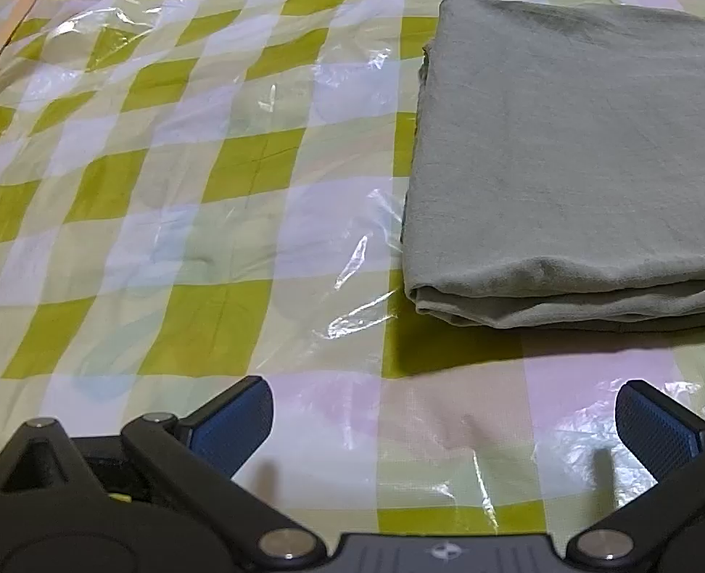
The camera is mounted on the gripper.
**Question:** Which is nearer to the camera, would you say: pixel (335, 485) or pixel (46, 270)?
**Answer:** Pixel (335, 485)

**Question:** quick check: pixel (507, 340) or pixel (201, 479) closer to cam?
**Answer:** Pixel (201, 479)

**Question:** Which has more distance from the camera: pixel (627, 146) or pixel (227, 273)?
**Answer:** Pixel (227, 273)

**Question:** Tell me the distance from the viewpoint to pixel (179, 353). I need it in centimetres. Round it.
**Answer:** 23 centimeters

